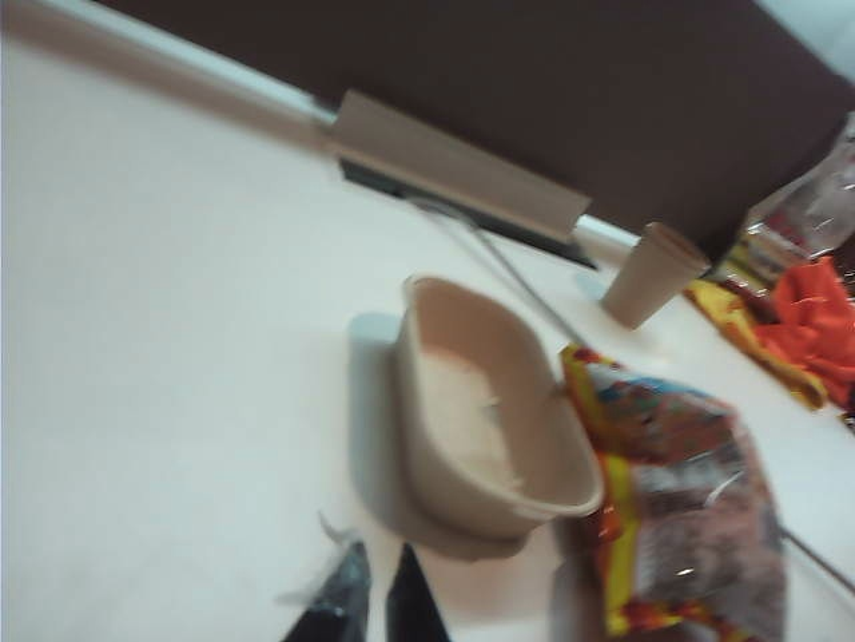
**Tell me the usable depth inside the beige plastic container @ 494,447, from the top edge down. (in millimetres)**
47 mm

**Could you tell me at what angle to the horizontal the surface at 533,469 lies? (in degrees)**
65 degrees

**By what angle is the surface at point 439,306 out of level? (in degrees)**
70 degrees

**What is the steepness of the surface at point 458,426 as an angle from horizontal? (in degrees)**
0 degrees

